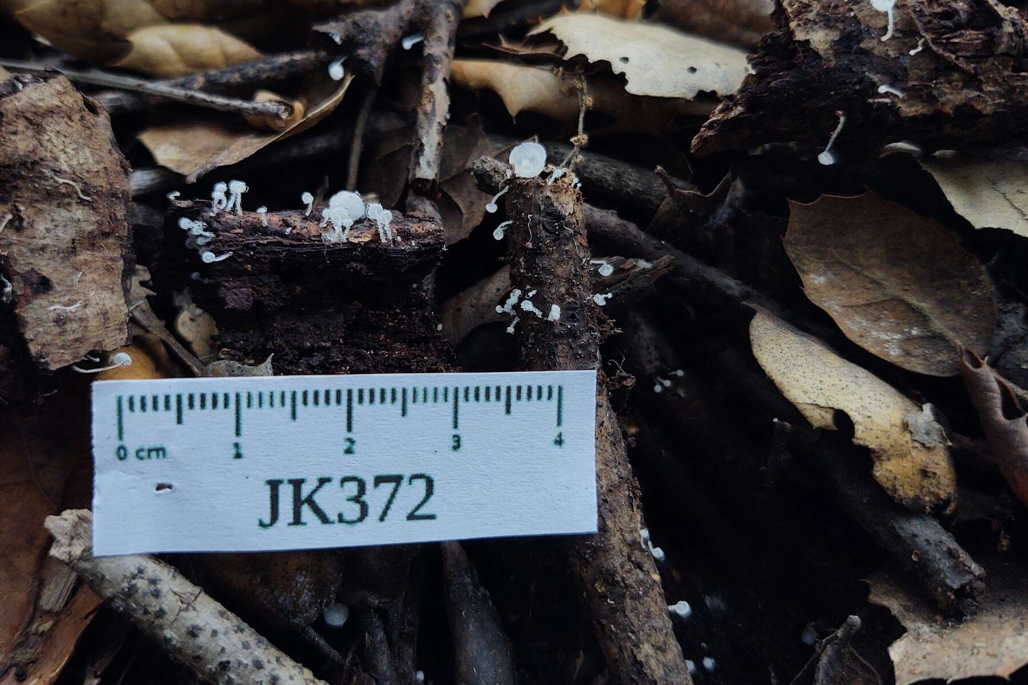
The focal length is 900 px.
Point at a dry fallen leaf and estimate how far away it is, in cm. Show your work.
Pixel: (566, 95)
Edges: (452, 69), (703, 118)
Apparent size = √((703 - 452)² + (118 - 69)²) = 256 px
Actual size ≈ 3.0 cm
Distance from the camera = focal length · actual size / apparent size = 900 · 3.0 / 256 = 10.5 cm
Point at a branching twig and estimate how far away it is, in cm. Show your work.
Pixel: (167, 92)
Edges: (0, 61), (289, 115)
Apparent size = √((289 - 0)² + (115 - 61)²) = 294 px
Actual size ≈ 3.4 cm
Distance from the camera = focal length · actual size / apparent size = 900 · 3.4 / 294 = 10.4 cm
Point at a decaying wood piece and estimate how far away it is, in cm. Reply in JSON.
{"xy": [42, 220], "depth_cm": 7.9}
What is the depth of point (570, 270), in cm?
8.4
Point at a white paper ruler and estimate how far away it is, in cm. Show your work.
Pixel: (340, 461)
Edges: (97, 468), (593, 451)
Apparent size = √((593 - 97)² + (468 - 451)²) = 496 px
Actual size ≈ 4.5 cm
Distance from the camera = focal length · actual size / apparent size = 900 · 4.5 / 496 = 8.2 cm
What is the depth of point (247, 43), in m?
0.117
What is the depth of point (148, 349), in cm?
9.3
